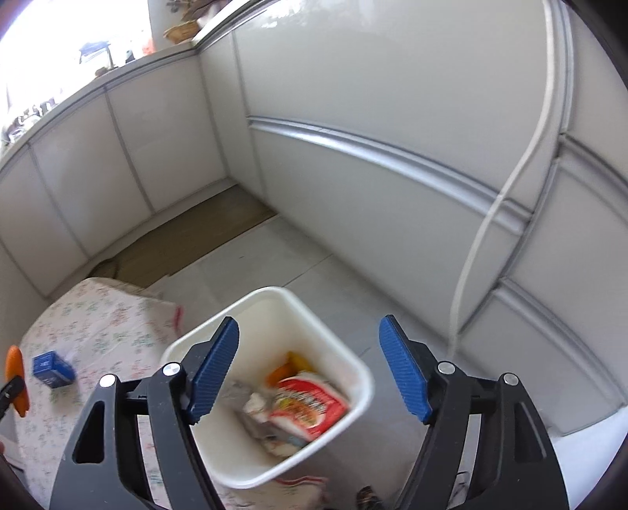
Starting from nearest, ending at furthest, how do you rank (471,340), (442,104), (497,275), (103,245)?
(442,104), (497,275), (471,340), (103,245)

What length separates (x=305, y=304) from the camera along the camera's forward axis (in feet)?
2.089

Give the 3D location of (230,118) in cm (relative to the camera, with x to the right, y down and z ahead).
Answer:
(-27.9, -50.3, 72.5)

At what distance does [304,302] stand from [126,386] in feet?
1.927

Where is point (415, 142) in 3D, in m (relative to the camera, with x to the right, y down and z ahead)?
(0.148, -0.162, 0.285)

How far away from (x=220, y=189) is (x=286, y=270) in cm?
63.8

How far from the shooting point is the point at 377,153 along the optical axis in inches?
13.84

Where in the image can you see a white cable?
[482, 229]

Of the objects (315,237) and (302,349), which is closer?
(302,349)

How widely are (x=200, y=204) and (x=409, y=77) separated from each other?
1.068m

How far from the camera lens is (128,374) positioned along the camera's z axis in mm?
260

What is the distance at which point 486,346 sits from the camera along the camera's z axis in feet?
1.102

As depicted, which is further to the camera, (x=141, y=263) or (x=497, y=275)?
(x=141, y=263)

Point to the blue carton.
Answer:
[51,368]

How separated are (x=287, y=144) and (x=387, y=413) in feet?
2.155

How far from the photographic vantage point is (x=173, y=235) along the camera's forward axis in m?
0.930

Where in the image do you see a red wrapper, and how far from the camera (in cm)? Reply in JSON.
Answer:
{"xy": [307, 404], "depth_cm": 33.4}

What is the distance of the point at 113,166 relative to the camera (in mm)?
678

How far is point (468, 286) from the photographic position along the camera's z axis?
326mm

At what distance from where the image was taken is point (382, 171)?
0.364 metres

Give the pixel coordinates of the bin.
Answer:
(353, 356)
